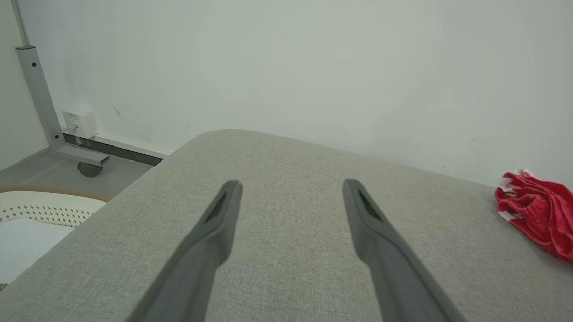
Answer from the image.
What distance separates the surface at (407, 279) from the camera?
6.3cm
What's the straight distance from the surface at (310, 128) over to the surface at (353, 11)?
29.9cm
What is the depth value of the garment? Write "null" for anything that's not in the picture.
26.2cm
